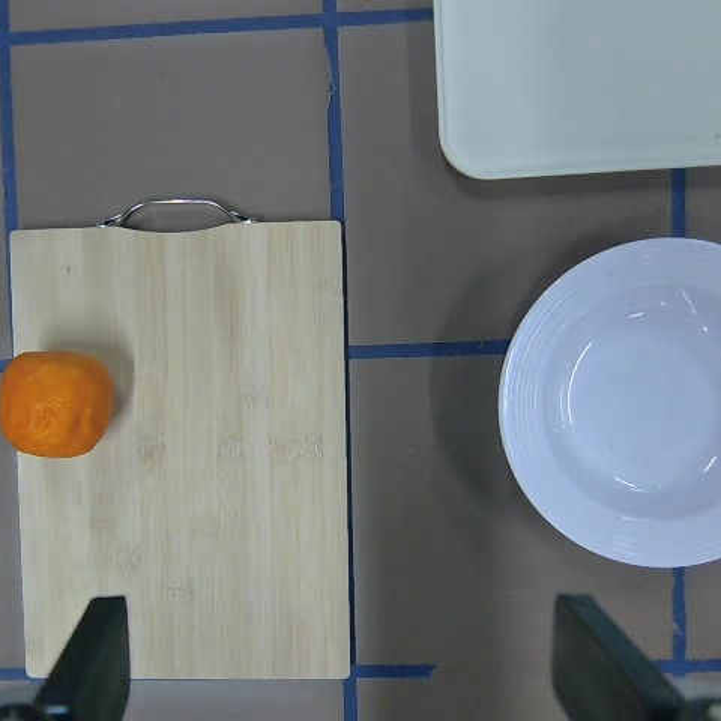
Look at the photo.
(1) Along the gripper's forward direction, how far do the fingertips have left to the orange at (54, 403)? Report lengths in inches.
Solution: I'd say 11.1 inches.
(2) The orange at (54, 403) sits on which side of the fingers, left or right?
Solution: Left, I think.
